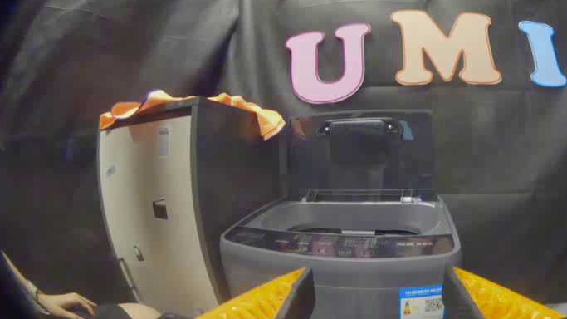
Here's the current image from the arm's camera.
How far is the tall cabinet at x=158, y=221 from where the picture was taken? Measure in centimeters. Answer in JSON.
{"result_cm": 44.7}

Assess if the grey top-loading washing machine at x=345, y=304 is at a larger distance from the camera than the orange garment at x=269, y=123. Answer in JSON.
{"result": false}

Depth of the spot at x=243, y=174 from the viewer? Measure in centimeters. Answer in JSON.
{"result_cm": 53.5}

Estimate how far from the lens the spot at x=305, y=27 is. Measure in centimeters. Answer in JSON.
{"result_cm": 85.3}

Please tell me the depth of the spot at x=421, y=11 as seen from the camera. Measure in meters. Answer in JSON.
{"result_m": 0.652}

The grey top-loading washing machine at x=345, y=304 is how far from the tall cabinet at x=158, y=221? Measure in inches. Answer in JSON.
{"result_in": 13.7}

